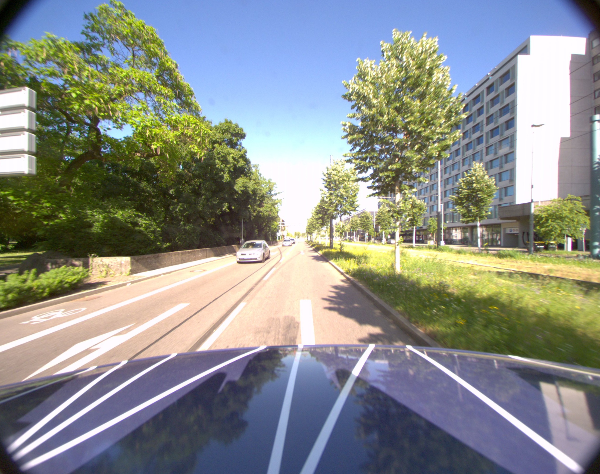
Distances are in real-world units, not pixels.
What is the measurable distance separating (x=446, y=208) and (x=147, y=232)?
5957cm

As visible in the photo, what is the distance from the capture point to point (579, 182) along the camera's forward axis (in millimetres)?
34067

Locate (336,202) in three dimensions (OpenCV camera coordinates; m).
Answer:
(2.63, -2.71, 15.50)

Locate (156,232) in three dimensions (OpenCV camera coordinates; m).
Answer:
(-8.31, -0.43, 12.13)

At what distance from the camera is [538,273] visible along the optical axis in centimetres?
840

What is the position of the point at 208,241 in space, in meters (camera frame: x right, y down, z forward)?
(-8.70, 0.22, 19.79)

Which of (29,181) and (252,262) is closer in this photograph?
(29,181)

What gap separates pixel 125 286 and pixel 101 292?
0.87m

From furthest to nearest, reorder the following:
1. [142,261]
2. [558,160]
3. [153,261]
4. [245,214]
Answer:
1. [558,160]
2. [245,214]
3. [153,261]
4. [142,261]

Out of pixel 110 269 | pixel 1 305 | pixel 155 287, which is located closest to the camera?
pixel 1 305

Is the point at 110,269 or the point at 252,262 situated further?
the point at 252,262

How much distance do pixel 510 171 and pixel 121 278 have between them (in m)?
51.8

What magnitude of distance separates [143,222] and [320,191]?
1129 centimetres

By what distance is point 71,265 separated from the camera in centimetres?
815

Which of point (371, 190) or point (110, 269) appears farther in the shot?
point (110, 269)

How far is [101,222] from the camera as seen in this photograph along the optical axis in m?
9.54

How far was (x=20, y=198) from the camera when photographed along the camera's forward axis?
969cm

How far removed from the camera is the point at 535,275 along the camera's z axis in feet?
27.1

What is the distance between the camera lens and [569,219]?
22726mm

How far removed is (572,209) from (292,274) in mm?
32300

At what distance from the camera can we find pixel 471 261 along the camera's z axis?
41.4 ft

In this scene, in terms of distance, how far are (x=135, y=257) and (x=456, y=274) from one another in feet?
46.8

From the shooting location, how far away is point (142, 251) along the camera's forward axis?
1098 centimetres
